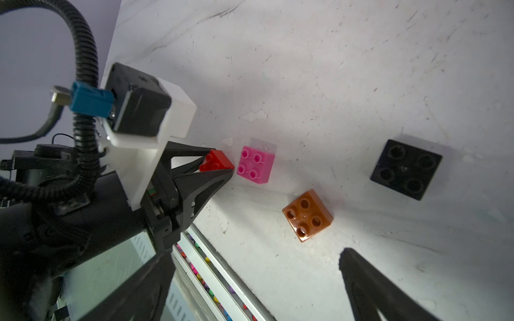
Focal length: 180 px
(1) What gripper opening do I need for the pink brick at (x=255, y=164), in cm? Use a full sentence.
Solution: The width across the pink brick at (x=255, y=164) works out to 3.6 centimeters.
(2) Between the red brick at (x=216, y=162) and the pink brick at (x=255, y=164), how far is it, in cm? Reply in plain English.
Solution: Straight-line distance, the pink brick at (x=255, y=164) to the red brick at (x=216, y=162): 5.3 centimeters.
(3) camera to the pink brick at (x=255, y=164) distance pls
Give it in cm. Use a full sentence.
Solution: The pink brick at (x=255, y=164) appears at a camera distance of 19.1 centimeters.
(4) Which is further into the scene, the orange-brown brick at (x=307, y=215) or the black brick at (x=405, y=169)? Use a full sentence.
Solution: As for the orange-brown brick at (x=307, y=215) and the black brick at (x=405, y=169), the farther away is the orange-brown brick.
